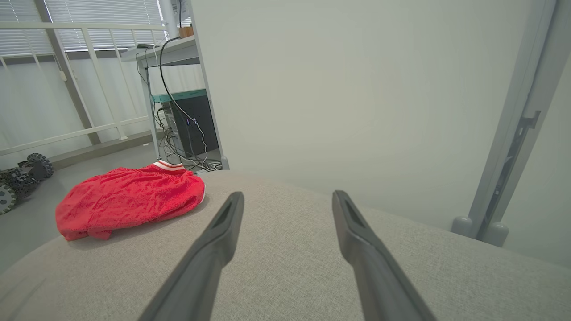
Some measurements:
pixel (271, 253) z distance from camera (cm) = 29
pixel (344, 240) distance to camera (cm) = 8
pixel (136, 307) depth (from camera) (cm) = 24
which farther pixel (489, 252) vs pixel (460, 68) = pixel (460, 68)
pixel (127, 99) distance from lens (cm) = 210
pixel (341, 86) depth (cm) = 60
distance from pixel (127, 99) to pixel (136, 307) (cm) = 247
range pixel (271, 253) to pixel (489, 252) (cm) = 29
